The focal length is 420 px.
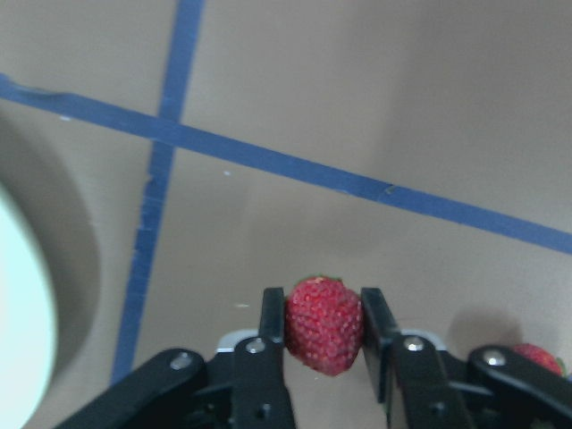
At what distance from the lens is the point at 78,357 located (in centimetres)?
20.5

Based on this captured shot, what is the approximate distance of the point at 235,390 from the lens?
0.289 ft

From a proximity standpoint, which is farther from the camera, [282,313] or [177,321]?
[177,321]

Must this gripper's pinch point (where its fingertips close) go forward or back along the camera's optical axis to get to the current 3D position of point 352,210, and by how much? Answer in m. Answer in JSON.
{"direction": "forward", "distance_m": 0.030}

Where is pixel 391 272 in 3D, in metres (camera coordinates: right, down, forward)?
(0.047, 0.028, 0.201)

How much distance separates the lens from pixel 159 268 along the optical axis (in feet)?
0.631

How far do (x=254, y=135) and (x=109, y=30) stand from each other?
67 mm

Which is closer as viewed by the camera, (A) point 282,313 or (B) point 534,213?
(A) point 282,313

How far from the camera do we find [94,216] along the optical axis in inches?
7.16

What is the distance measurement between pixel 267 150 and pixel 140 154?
0.174ft

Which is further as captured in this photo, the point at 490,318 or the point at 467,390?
the point at 490,318

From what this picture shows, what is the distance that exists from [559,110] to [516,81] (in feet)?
0.080

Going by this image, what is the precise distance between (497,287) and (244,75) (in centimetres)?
15.7

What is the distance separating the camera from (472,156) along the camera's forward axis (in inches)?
7.25

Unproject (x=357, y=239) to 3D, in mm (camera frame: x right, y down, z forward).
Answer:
(30, 12, 194)

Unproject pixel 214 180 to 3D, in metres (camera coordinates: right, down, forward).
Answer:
(-0.034, -0.014, 0.181)

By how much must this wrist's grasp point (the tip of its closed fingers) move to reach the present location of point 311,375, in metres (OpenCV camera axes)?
(-0.002, 0.046, 0.059)

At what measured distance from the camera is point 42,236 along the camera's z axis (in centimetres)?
18.2

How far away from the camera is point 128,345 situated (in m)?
0.205

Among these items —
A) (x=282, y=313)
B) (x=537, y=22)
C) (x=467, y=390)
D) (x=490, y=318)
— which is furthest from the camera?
(x=490, y=318)

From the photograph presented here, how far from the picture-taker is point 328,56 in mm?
166

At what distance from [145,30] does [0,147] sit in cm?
7.6

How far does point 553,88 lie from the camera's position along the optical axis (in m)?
0.176

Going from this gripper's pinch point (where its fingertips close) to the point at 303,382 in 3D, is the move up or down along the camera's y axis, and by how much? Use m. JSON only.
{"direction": "down", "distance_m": 0.051}

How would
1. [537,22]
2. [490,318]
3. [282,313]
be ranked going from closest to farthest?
1. [282,313]
2. [537,22]
3. [490,318]

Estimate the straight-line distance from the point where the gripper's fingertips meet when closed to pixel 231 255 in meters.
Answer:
0.055

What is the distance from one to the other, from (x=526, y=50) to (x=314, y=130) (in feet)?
0.304
